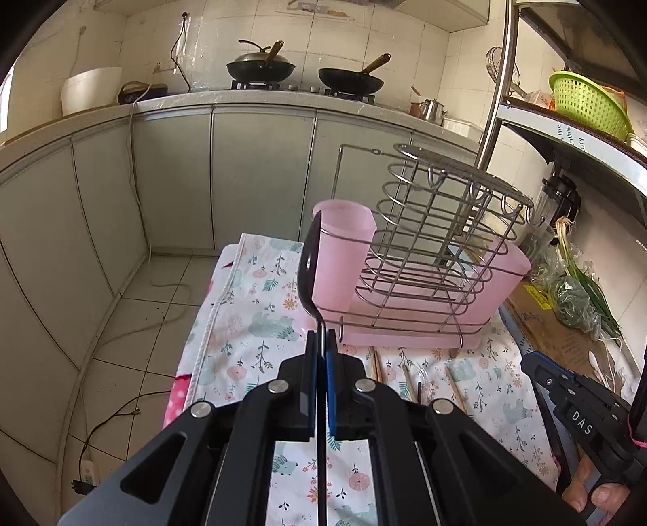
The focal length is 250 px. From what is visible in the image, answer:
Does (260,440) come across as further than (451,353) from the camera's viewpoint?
No

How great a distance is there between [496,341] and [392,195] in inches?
31.82

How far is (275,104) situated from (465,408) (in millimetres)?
972

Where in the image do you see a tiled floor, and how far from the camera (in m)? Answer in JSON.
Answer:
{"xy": [134, 316], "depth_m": 0.772}

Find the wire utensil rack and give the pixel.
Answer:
(437,251)

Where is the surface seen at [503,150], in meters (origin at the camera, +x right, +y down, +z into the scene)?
(0.769, -0.527, 0.742)

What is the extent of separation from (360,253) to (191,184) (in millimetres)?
921

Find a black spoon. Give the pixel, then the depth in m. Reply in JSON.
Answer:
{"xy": [309, 267], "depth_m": 0.124}

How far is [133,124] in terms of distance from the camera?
64.0 cm

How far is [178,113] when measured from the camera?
0.670 m

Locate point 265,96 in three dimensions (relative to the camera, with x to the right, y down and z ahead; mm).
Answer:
(-194, -623, 691)

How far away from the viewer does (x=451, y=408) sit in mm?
63

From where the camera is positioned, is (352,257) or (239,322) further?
(239,322)

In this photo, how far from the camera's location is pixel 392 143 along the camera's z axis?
850mm

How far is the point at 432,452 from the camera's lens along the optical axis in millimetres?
56

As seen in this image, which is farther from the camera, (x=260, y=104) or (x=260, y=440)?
(x=260, y=104)

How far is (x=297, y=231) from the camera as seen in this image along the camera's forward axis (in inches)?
42.36

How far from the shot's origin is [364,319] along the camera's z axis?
0.980ft

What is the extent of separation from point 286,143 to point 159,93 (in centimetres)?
78.5

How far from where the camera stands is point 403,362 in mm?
299
